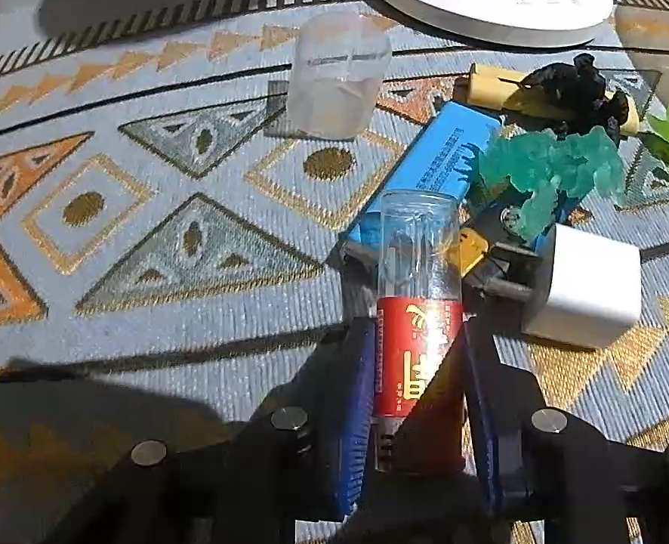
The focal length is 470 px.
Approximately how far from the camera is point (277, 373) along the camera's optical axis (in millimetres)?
128

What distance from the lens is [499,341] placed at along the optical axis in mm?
128

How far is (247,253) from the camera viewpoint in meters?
0.15

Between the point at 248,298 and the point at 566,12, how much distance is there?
0.702 ft

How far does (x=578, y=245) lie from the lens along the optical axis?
11.2cm

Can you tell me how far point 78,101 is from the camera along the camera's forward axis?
0.630ft

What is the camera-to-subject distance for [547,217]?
0.13 meters

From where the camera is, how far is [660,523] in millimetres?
54

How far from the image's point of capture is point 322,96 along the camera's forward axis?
16.1 cm

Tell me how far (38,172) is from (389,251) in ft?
0.52

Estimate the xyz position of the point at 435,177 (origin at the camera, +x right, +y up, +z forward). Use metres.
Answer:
(0.032, 0.030, 0.144)

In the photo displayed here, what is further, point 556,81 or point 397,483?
point 556,81

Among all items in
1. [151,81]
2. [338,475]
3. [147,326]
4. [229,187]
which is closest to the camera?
[338,475]

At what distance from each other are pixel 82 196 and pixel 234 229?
0.226 feet

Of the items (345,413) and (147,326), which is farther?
(147,326)

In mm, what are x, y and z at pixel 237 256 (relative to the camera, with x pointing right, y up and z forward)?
(-31, 4, 147)

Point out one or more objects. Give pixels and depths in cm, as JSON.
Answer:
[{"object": "table", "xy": [44, 388], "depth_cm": 12.5}, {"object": "white charger", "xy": [584, 286], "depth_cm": 10.6}, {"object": "red-labelled tube", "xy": [420, 305], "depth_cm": 11.3}]

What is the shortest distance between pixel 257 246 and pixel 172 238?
1.22 inches
